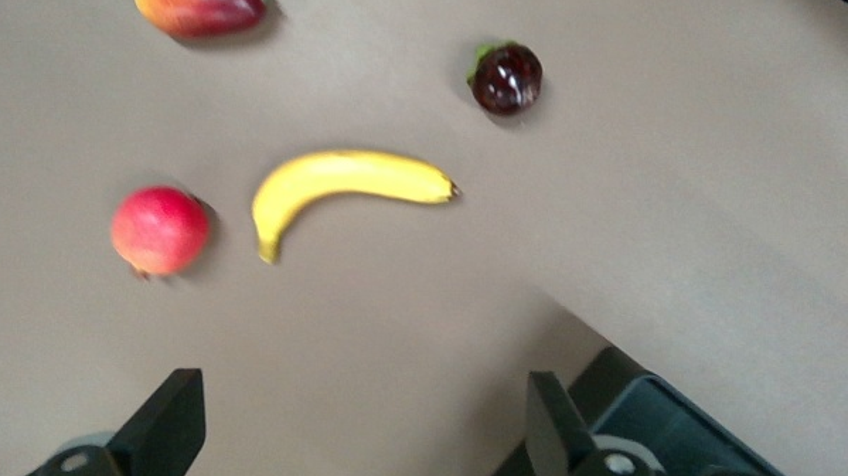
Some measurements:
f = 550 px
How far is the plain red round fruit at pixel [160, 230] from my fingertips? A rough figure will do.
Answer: 0.36 m.
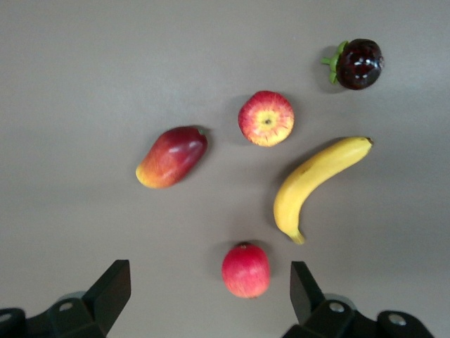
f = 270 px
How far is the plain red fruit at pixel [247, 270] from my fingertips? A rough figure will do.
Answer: 0.26 m.
